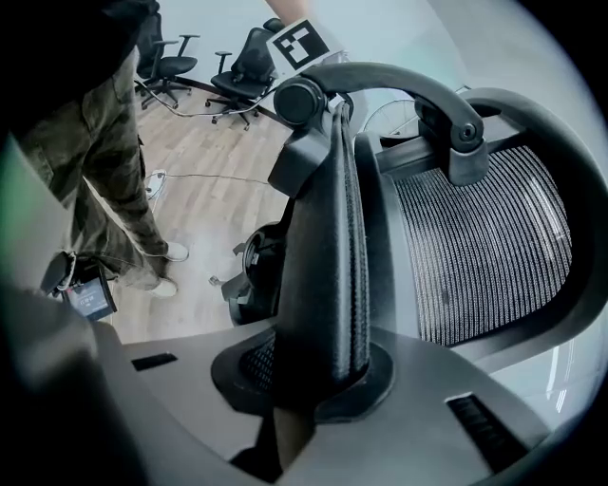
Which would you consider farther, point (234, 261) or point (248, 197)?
point (248, 197)

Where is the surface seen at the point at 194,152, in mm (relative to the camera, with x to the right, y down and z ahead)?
(-951, -779, 925)

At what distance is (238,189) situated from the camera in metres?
1.095

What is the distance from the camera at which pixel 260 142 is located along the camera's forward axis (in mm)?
1380

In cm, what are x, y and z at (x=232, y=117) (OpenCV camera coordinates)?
(-85.5, -147.4, 124.8)

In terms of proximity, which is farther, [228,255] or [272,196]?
[272,196]

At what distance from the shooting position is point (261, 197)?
1.201 m

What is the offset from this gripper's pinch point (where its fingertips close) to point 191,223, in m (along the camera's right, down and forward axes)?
(-0.765, -0.187, 0.714)

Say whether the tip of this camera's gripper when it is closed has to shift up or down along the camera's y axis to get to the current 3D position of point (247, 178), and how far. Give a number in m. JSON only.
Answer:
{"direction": "up", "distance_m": 0.628}

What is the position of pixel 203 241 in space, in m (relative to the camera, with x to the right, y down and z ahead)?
(-0.680, -0.011, 0.845)

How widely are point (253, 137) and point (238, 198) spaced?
872mm

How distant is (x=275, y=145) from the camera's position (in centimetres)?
150.5

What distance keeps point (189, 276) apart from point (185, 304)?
170mm

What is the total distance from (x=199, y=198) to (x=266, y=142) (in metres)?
1.051

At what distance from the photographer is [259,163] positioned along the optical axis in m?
1.295

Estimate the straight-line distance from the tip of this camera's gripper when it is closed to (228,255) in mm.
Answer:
969

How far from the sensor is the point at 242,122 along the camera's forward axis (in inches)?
51.64

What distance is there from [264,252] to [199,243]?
80.7 centimetres

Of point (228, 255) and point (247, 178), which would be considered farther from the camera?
point (247, 178)

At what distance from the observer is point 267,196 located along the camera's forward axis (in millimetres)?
1239

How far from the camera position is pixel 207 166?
975 mm

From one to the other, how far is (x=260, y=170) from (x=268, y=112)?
1116 millimetres

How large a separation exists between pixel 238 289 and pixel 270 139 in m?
1.763

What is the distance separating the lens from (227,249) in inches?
36.55
